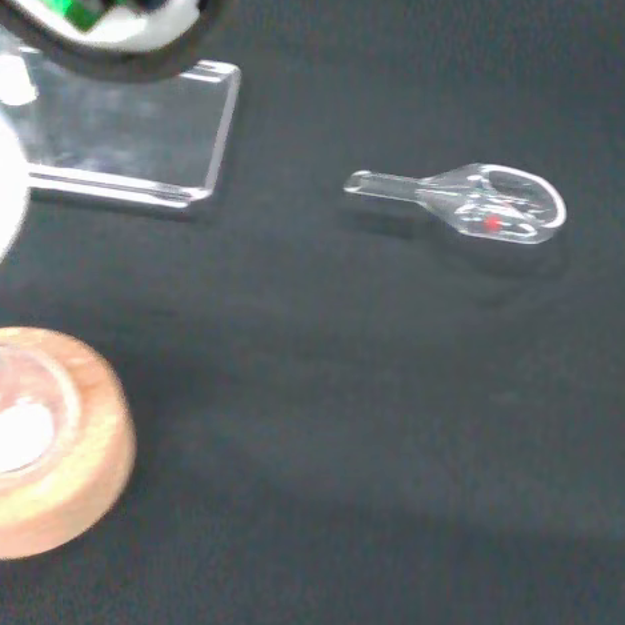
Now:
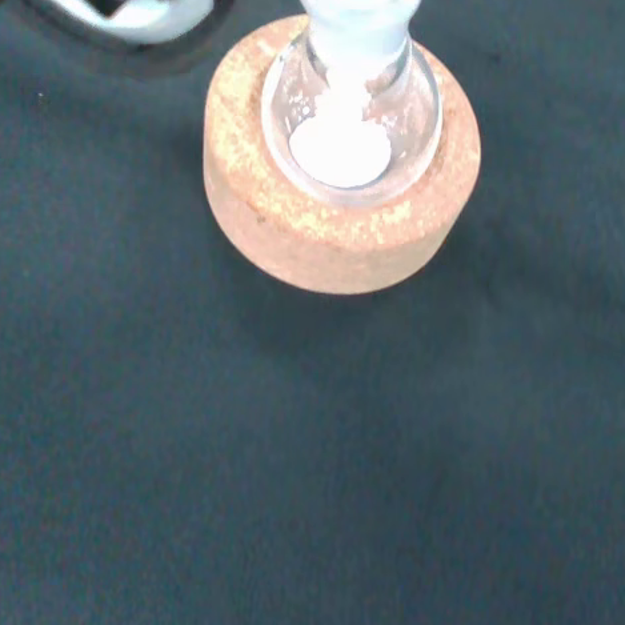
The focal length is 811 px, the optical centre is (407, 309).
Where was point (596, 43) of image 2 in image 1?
[265, 276]
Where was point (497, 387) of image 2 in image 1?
[175, 604]
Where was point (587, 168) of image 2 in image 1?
[258, 386]
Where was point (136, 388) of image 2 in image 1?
out of view
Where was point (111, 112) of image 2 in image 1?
out of view
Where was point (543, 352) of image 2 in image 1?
[218, 561]
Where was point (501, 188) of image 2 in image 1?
[179, 423]
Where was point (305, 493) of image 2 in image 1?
out of view
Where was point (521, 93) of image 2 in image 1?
[197, 336]
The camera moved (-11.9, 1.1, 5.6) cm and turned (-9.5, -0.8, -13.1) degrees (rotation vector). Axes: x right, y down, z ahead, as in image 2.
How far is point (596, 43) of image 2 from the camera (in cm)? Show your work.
In image 1: (265, 276)
Lens distortion: small
Without the rotation = (265, 276) rotated by (9.5, 0.8, 13.1) degrees = (300, 109)
Disparity in x = 300 - 596 = -296 px
Pixels from centre = 300 - 407 = -107 px
Depth = (focal length · move right - pixels from centre · move ahead) / disparity = (811 · (-11.9) - (-107) · 5.6) / (-296) = (-9650.9 - (-599.2)) / (-296) = -9051.7 / (-296) = 30.6 cm
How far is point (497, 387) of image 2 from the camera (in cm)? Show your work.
In image 1: (175, 604)
Lens distortion: small
Without the rotation = (175, 604) rotated by (9.5, 0.8, 13.1) degrees = (153, 404)
Disparity in x = 153 - 497 = -344 px
Pixels from centre = 153 - 407 = -254 px
Depth = (focal length · move right - pixels from centre · move ahead) / disparity = (811 · (-11.9) - (-254) · 5.6) / (-344) = (-9650.9 - (-1422.4)) / (-344) = -8228.5 / (-344) = 23.9 cm
